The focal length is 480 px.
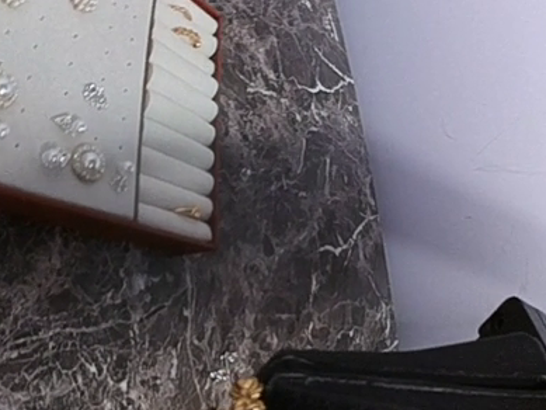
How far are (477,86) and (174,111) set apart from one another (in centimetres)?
49.8

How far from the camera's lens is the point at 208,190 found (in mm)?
263

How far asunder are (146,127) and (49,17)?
0.071m

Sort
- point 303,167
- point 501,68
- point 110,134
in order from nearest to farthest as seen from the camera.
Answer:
point 110,134 → point 303,167 → point 501,68

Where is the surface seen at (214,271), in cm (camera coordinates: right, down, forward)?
(-3.6, 4.0, 29.0)

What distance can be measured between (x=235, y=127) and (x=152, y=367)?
178 millimetres

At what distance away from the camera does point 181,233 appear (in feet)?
0.779

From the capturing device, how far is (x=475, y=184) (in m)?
0.613

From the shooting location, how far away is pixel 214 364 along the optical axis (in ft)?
0.894

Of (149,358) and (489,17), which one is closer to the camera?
(149,358)

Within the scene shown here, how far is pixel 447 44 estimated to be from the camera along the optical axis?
0.616 m

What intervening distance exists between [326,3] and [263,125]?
0.282 meters

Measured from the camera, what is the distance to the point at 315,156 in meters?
0.451

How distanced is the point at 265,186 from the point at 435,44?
408mm

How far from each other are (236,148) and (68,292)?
0.568 feet

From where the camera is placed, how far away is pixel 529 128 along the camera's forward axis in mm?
573

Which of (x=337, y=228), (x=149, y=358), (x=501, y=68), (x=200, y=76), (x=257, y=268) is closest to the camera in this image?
(x=149, y=358)

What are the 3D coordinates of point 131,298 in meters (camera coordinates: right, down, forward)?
(-0.070, 0.045, 0.227)

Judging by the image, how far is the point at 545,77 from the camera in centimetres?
55.7

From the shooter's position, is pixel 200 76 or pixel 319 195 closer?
pixel 200 76

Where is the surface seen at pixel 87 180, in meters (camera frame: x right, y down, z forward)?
(-0.075, -0.011, 0.186)

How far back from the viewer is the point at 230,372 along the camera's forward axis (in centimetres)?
28.6

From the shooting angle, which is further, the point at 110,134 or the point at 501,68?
the point at 501,68
